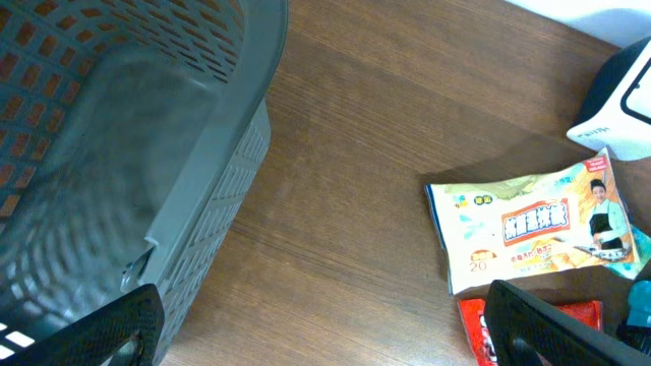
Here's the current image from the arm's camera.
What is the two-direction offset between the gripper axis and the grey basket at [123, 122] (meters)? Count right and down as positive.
-0.249, 0.037
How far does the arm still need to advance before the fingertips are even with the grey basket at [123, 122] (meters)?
0.322
